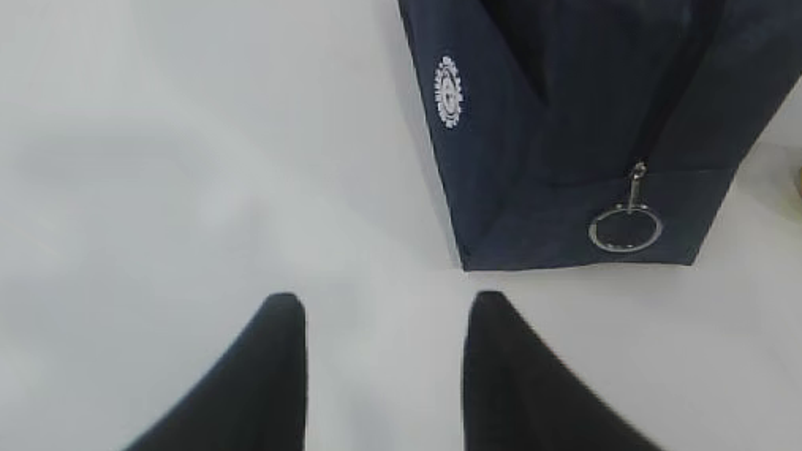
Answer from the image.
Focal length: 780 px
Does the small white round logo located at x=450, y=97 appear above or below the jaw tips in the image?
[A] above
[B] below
[A] above

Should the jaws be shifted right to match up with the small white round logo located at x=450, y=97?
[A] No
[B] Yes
[B] Yes

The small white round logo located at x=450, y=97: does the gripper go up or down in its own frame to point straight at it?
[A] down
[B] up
[A] down

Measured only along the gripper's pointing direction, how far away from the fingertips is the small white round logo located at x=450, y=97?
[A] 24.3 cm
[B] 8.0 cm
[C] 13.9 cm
[A] 24.3 cm

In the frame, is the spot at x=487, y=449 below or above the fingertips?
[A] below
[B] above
[A] below

